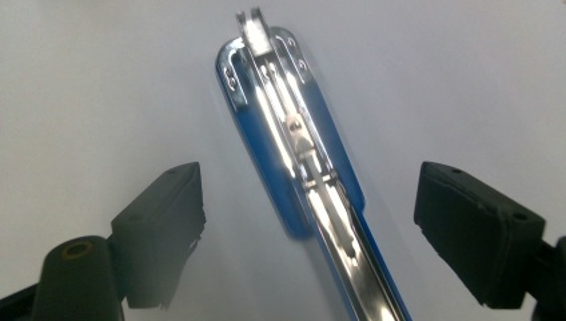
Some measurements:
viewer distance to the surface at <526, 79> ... 194 millimetres
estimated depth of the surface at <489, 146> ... 182 millimetres
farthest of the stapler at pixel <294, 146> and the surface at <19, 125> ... the surface at <19, 125>
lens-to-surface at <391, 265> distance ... 164 millimetres
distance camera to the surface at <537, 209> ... 172 millimetres
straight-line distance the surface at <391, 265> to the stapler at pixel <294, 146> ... 88 millimetres
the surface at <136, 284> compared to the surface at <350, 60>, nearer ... the surface at <136, 284>
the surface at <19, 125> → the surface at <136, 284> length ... 191 millimetres
